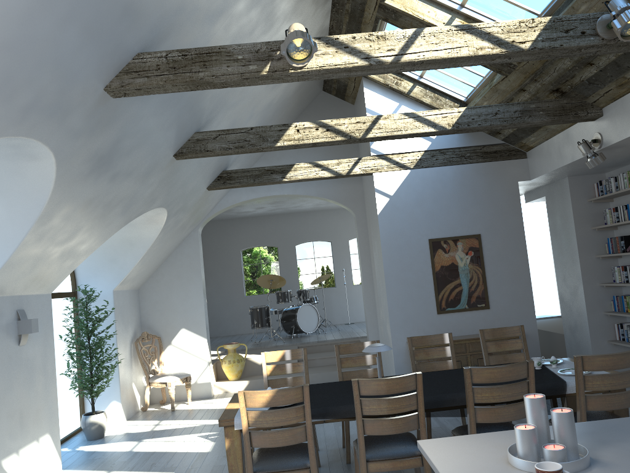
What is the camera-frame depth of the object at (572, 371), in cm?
429.5
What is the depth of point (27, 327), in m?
4.970
